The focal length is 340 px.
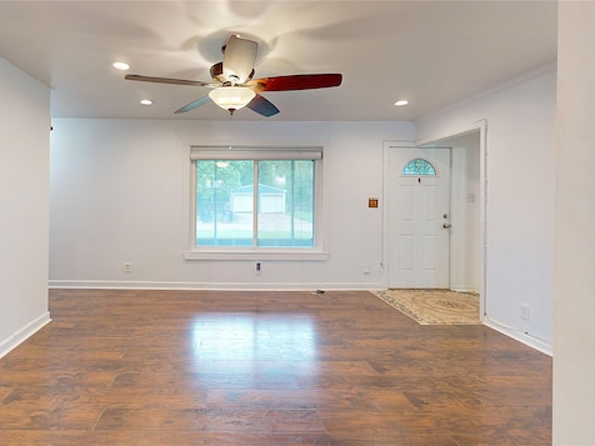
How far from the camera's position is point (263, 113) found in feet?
9.70

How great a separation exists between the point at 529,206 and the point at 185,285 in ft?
13.1

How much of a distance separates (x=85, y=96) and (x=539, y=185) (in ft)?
14.6

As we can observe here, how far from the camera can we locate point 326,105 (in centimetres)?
398

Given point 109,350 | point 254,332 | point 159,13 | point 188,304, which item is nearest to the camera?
point 159,13

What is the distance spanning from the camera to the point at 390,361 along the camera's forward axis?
2.72 meters

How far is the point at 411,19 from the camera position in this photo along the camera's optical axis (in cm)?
220

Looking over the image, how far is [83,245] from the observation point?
4.39 m

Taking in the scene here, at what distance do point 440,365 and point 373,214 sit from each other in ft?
8.30

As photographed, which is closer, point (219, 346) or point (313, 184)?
point (219, 346)

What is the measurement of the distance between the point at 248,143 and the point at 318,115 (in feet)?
3.31

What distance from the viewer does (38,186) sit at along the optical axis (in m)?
2.96

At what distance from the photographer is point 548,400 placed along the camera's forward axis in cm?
229

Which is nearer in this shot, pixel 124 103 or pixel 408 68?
pixel 408 68

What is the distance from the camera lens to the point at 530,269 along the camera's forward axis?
3.29 metres

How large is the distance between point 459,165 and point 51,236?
5.76 metres

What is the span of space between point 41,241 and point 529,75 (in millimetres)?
4686

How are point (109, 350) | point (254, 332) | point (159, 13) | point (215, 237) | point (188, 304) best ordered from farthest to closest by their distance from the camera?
1. point (215, 237)
2. point (188, 304)
3. point (254, 332)
4. point (109, 350)
5. point (159, 13)

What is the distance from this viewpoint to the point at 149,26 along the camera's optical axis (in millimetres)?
2116

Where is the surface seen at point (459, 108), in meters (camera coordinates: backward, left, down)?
(-4.06, -1.80, -1.30)

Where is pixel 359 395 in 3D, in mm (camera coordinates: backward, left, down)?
(-2214, -381, 1095)

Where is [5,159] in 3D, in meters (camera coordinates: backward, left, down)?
(-2.53, 2.37, -0.52)

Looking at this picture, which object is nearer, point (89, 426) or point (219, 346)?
point (89, 426)
